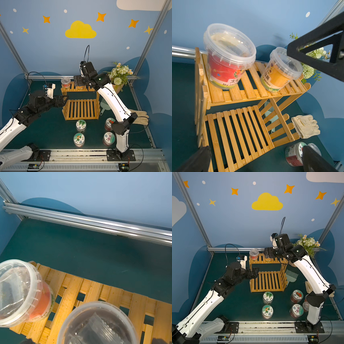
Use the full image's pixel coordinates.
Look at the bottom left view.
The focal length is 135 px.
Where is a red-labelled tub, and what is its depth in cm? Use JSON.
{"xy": [11, 292], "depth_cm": 14.5}
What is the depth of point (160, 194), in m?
0.368
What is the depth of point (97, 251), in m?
0.549
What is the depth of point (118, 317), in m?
0.114
